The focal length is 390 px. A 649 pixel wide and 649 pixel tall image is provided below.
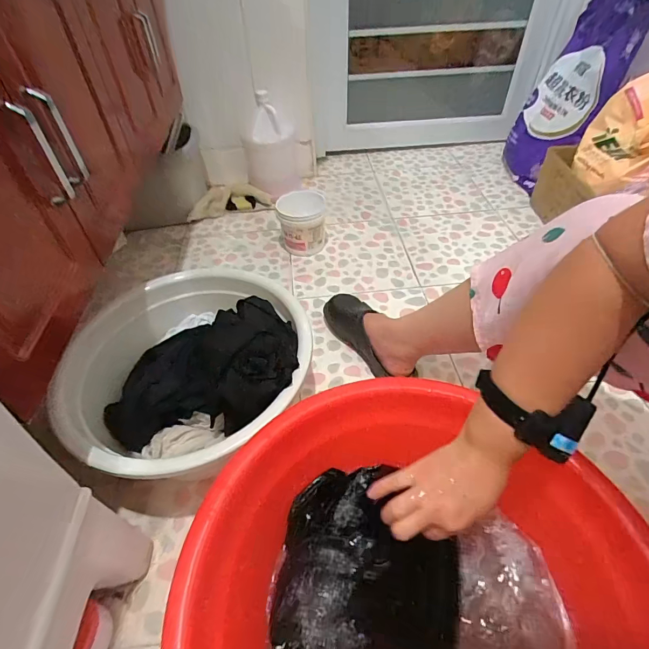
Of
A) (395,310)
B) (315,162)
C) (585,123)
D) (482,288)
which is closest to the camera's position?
(482,288)

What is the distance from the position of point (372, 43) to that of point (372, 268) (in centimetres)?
78.4

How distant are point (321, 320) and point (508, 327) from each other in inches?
16.31

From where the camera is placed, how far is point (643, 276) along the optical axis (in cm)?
30.4

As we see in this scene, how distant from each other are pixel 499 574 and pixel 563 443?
217 mm

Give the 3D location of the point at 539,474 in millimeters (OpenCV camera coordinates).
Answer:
(277, 194, 500)

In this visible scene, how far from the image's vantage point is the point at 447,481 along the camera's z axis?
1.280ft

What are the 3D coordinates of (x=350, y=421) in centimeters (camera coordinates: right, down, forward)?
(3.5, 13.1, 52.5)

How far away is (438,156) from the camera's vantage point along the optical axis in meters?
1.312

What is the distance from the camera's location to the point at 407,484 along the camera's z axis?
16.00 inches

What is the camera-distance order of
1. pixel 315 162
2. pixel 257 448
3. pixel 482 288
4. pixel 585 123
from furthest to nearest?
pixel 315 162
pixel 585 123
pixel 482 288
pixel 257 448

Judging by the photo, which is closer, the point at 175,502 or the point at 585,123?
the point at 175,502

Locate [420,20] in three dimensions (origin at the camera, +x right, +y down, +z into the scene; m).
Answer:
(0.274, -0.870, 1.110)

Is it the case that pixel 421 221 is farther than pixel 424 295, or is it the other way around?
pixel 421 221

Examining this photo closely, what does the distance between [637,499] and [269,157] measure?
1.188m

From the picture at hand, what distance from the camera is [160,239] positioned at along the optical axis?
1109 millimetres

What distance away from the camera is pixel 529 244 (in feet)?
1.595

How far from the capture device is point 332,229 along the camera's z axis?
1.080 meters

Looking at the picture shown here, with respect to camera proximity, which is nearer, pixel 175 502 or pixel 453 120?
pixel 175 502

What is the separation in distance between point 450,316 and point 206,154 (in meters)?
0.972

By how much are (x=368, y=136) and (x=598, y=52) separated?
0.633m

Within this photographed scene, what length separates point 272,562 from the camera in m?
0.533

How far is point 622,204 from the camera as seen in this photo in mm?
411
